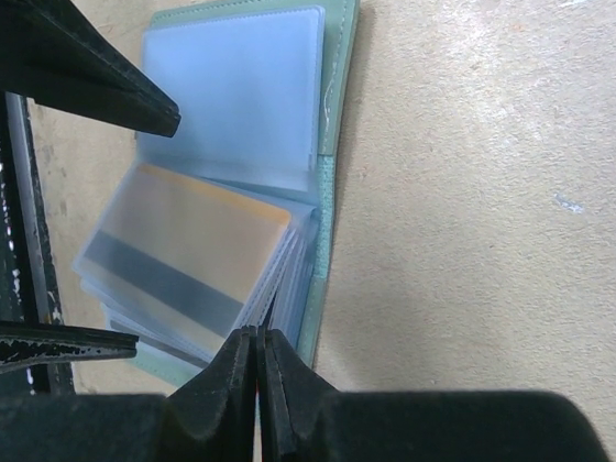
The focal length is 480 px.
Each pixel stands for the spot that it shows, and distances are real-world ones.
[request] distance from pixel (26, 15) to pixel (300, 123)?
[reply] 8.9 centimetres or so.
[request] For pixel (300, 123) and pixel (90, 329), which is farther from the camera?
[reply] Pixel (300, 123) is more distant.
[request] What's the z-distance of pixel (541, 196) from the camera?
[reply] Roughly 14.1 centimetres from the viewpoint.
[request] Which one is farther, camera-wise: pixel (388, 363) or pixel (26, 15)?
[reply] Pixel (388, 363), by depth.
